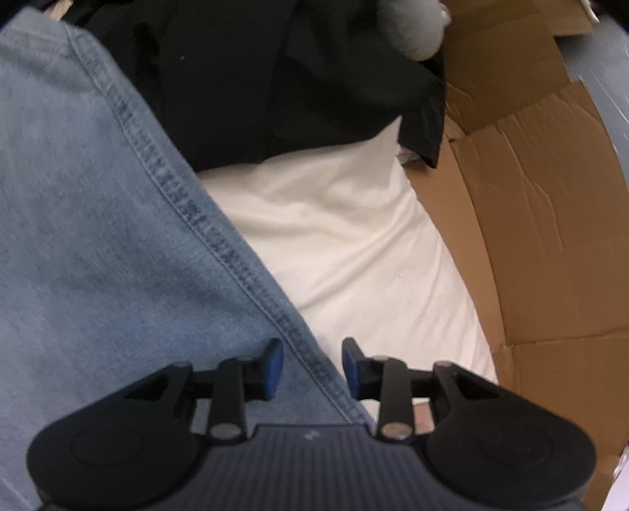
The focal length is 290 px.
Compute the depth difference, point (445, 224) minus point (348, 128). Report lengths in centimetres. A rough figure will do.
16 centimeters.
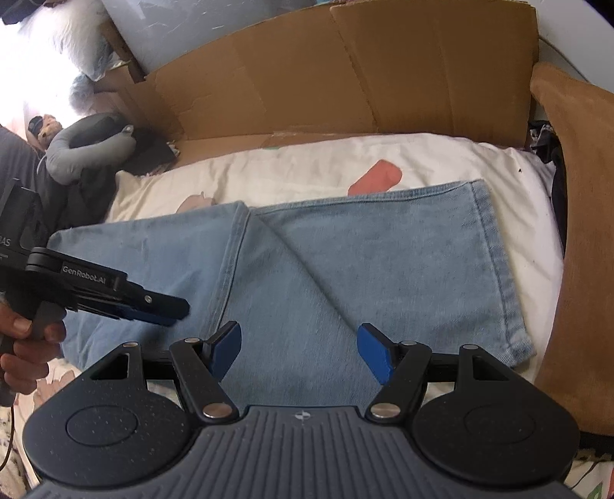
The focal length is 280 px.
Compute the depth difference, point (308, 149) minus point (481, 157). Report lengths in centimetres. A rough figure will do.
13 centimeters.
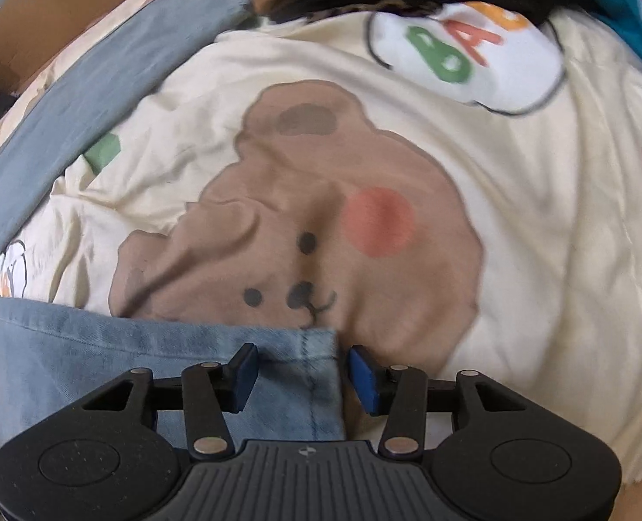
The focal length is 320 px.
Compute the depth difference, point (121, 262) minus point (375, 505). Report lengths in centimetres. A rough figure will do.
15 centimeters.
